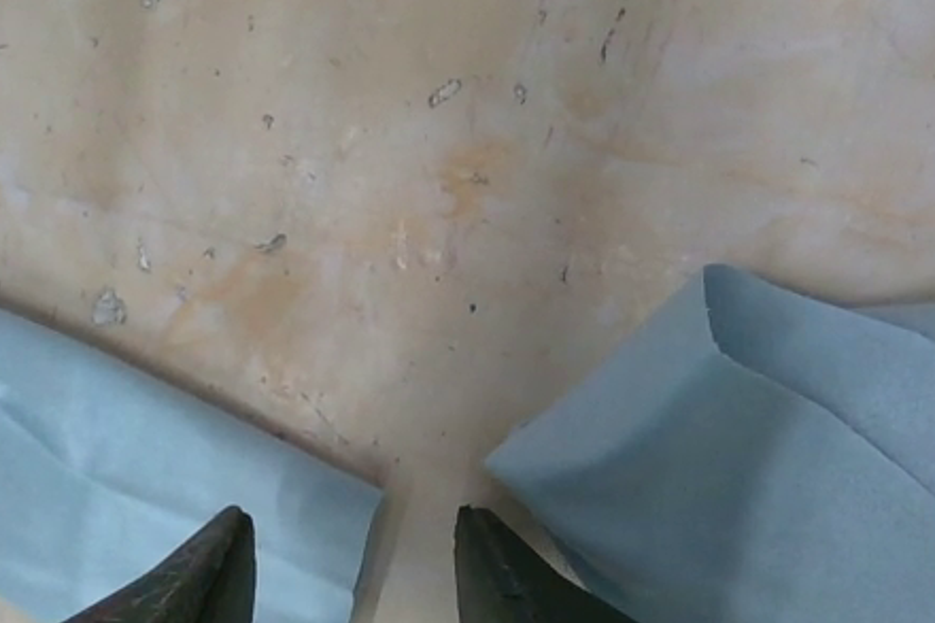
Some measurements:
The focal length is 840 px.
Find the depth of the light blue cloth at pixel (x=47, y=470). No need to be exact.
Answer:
The light blue cloth at pixel (x=47, y=470) sits about 19 centimetres away.
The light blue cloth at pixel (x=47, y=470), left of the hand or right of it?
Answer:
Left, I think.
